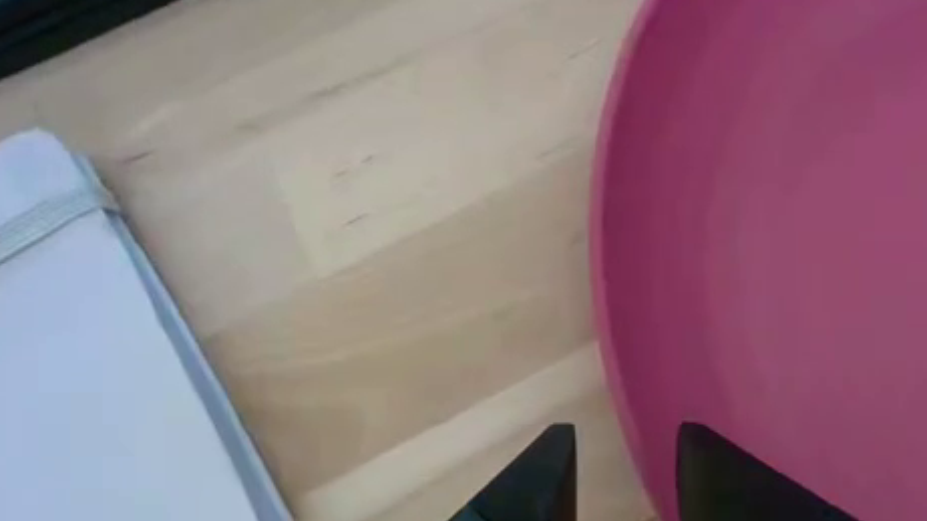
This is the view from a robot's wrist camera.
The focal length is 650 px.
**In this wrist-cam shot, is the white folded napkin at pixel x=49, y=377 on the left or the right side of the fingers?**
Left.

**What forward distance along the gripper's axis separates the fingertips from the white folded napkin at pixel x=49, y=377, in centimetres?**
About 6.1 centimetres.

